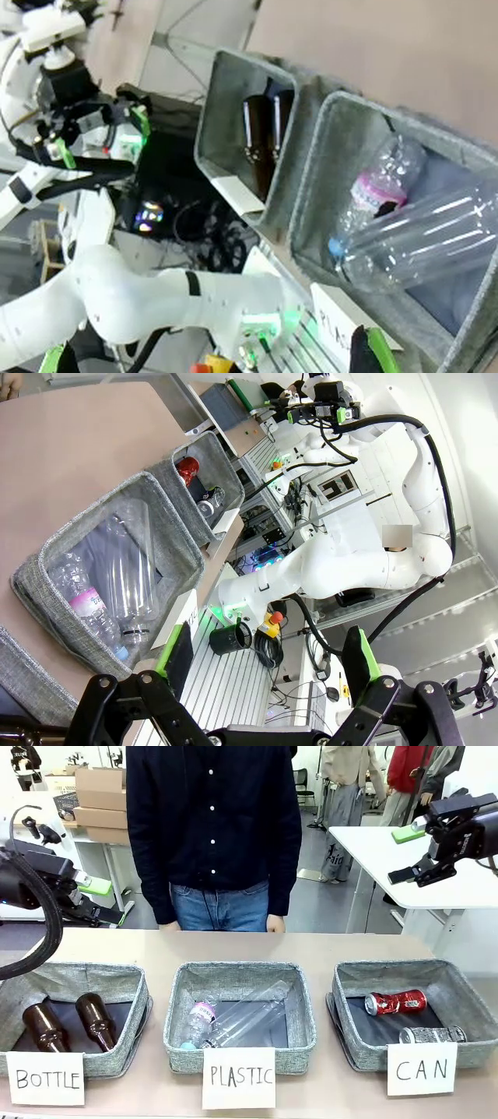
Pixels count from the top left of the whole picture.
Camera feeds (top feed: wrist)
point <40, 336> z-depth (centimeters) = 78
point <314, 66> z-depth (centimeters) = 81
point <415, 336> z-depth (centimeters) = 52
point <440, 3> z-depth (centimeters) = 59
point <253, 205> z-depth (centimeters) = 78
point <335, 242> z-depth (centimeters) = 65
